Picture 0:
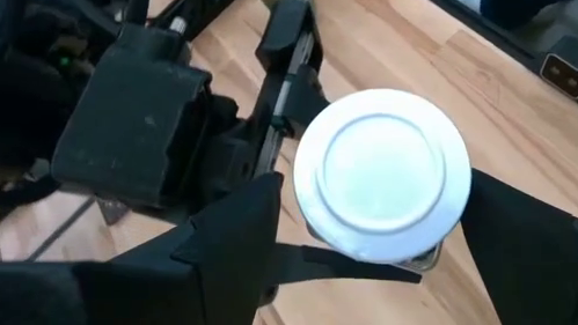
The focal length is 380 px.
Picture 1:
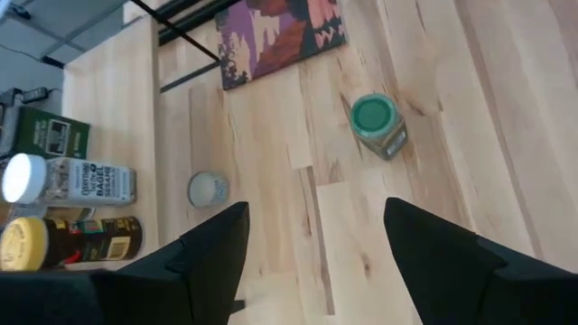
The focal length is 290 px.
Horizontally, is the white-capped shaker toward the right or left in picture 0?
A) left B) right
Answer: B
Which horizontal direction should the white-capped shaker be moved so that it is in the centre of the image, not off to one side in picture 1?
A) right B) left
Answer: A
